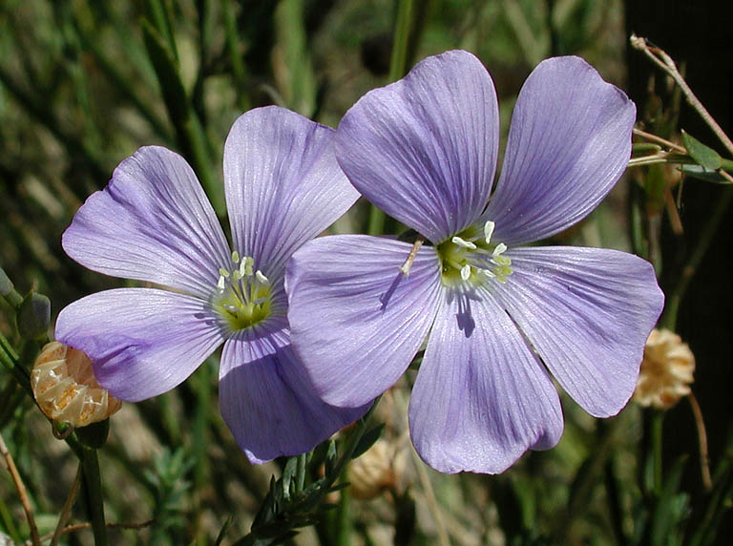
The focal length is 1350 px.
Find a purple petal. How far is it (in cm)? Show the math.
Location: (426, 144)
Edges: (401, 220), (458, 51)
Size in the image = sqrt((458 - 401)^2 + (220 - 51)^2) = 178 px
Physical size: about 1.3 cm
Distance from the camera = focal length * physical size / size in the image = 1350 * 1.3 / 178 = 9.9 cm
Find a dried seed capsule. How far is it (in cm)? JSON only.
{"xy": [70, 387], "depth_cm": 10.1}
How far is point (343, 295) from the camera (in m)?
0.099
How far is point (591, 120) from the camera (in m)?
0.103
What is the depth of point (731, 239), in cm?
14.9
